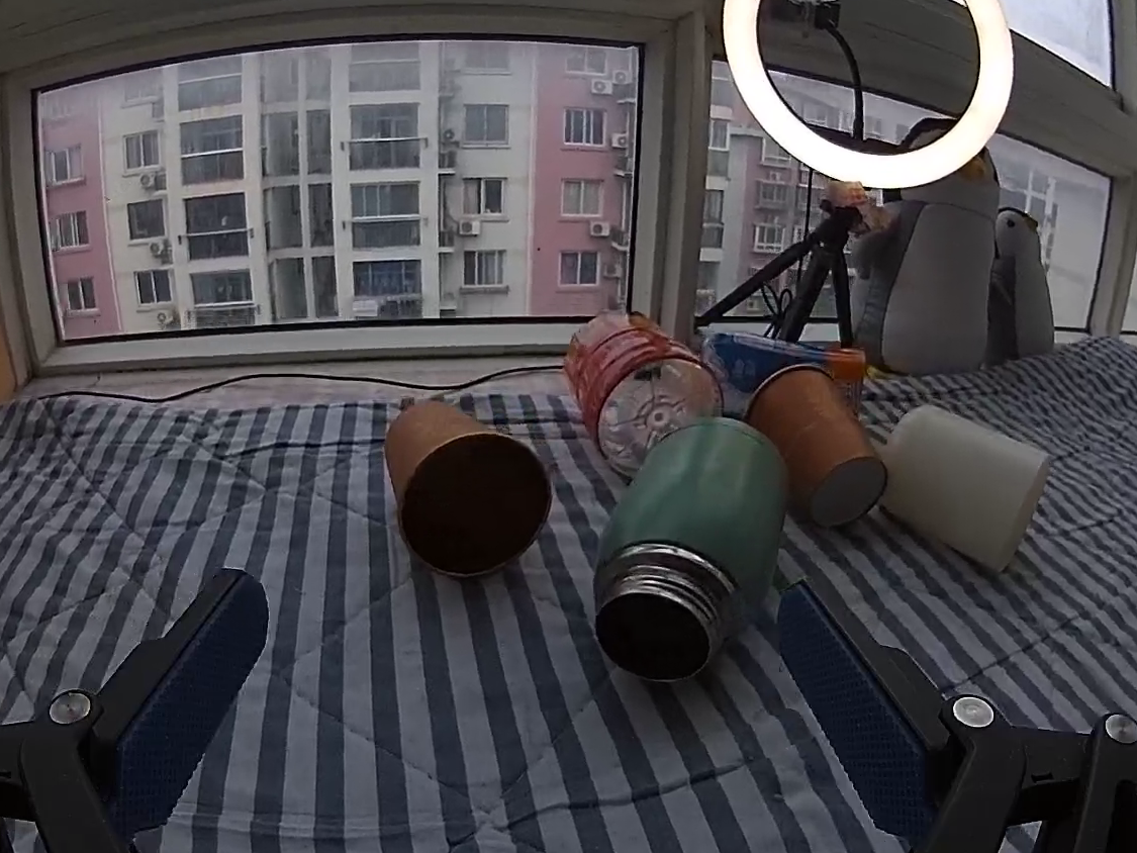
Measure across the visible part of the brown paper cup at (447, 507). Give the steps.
Actual size ≈ 7.1 cm
Edges: (419, 561), (491, 428)
Size in the image = sqrt((491 - 419)^2 + (561 - 428)^2) = 151 px
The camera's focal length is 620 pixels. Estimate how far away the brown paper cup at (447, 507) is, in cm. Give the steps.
Depth = focal length * actual size / size in the image = 620 * 7.1 / 151 = 29.2 cm
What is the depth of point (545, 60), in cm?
54.2
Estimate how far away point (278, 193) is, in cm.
56.0
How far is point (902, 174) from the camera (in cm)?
44.3
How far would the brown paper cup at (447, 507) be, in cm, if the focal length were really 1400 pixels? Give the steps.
Depth = focal length * actual size / size in the image = 1400 * 7.1 / 151 = 65.8 cm
